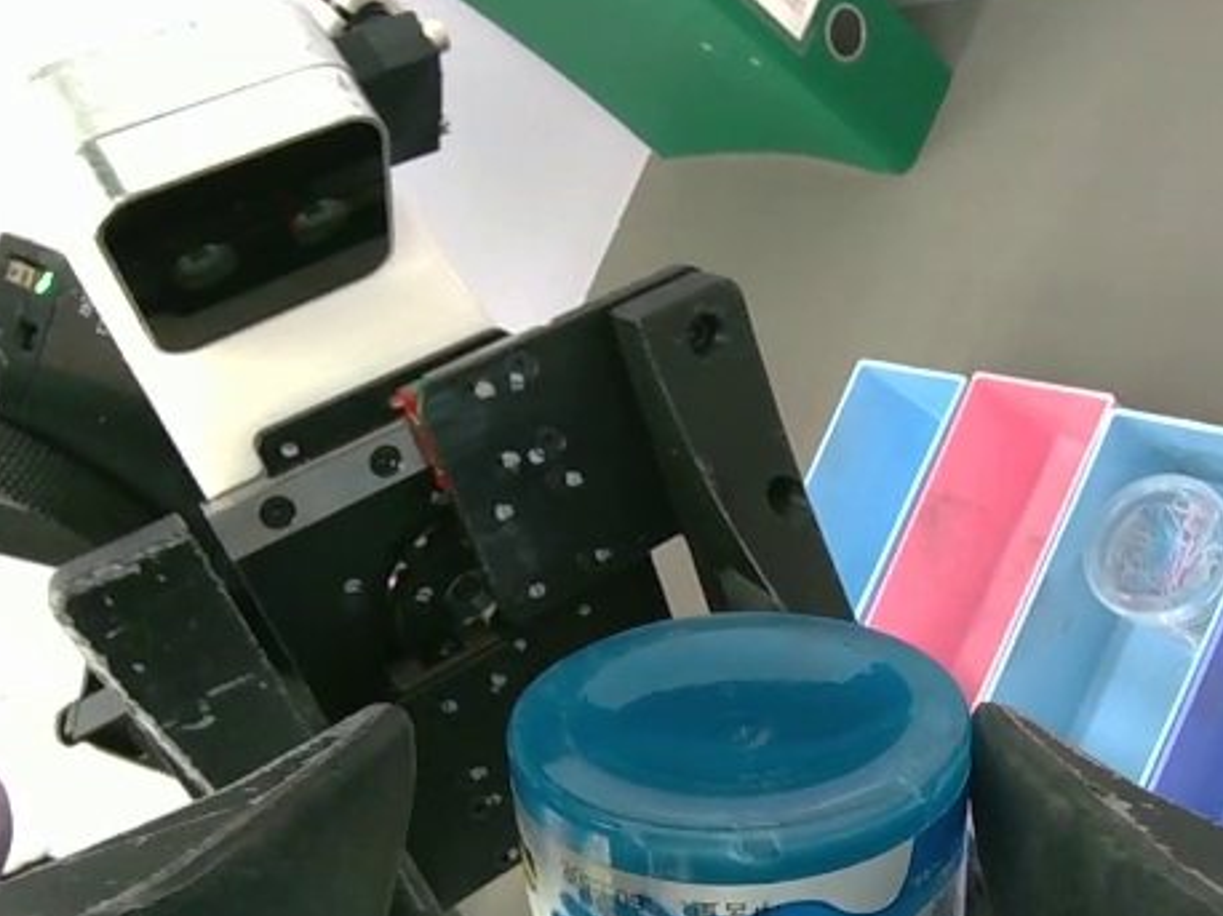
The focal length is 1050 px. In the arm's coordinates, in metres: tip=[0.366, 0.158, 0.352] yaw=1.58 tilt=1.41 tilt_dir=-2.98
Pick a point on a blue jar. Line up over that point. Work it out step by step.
Blue jar: at (743, 781)
Going straight down, the gripper lands at: (689, 724)
Offset right in the picture ≈ 0.020 m
Offset up in the picture ≈ -0.014 m
Picture right, in the arm's axes = (cos(yaw), sin(yaw)) = (cos(1.58), sin(1.58)) = (-0.009, 1.000)
Picture up, in the arm's axes = (-sin(yaw), cos(yaw)) = (-1.000, -0.009)
Move = offset right × picture right + offset up × picture up = 0.020 × (-0.009, 1.000) + (-0.014) × (-1.000, -0.009) = (0.014, 0.020) m
Target = tip + move = (0.366, 0.158) + (0.014, 0.020) = (0.380, 0.178) m
Distance to move = √(0.014² + 0.020²) = 0.024 m
Lined up before moving (within 0.02 m)? 0.024 ≥ 0.02, so no
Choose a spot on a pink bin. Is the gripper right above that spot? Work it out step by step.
Pink bin: at (1010, 468)
Going straight down, the gripper lands at: (689, 724)
Offset right in the picture ≈ -0.079 m (measured parallel to the ground, though from here the point appears right of the landing spot)
Offset up in the picture ≈ 0.228 m
Picture right, in the arm's axes = (cos(yaw), sin(yaw)) = (cos(1.58), sin(1.58)) = (-0.009, 1.000)
Picture up, in the arm's axes = (-sin(yaw), cos(yaw)) = (-1.000, -0.009)
Move = offset right × picture right + offset up × picture up = -0.079 × (-0.009, 1.000) + 0.228 × (-1.000, -0.009) = (-0.227, -0.081) m
Target = tip + move = (0.366, 0.158) + (-0.227, -0.081) = (0.139, 0.077) m
Distance to move = √((-0.227)² + (-0.081)²) = 0.241 m
Lined up (within 0.02 m)? 0.241 ≥ 0.02, so no
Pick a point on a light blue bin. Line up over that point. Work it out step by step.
Light blue bin: at (1098, 679)
Going straight down, the gripper lands at: (689, 724)
Offset right in the picture ≈ -0.065 m (measured parallel to the ground, though from here the point appears right of the landing spot)
Offset up in the picture ≈ 0.123 m
Picture right, in the arm's axes = (cos(yaw), sin(yaw)) = (cos(1.58), sin(1.58)) = (-0.009, 1.000)
Picture up, in the arm's axes = (-sin(yaw), cos(yaw)) = (-1.000, -0.009)
Move = offset right × picture right + offset up × picture up = -0.065 × (-0.009, 1.000) + 0.123 × (-1.000, -0.009) = (-0.122, -0.066) m
Target = tip + move = (0.366, 0.158) + (-0.122, -0.066) = (0.244, 0.092) m
Distance to move = √((-0.122)² + (-0.066)²) = 0.139 m
Lined up before moving (within 0.02 m)? 0.139 ≥ 0.02, so no
